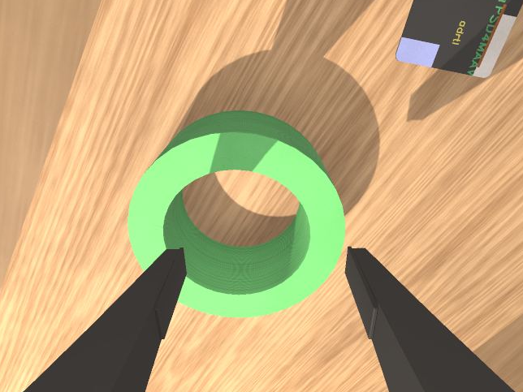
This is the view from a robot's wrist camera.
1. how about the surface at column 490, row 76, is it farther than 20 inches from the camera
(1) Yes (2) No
2
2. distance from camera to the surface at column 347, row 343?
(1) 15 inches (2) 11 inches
2
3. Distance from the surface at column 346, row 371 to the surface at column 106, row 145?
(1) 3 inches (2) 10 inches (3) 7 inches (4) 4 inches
2
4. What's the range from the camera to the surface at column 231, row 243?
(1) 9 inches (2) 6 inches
1
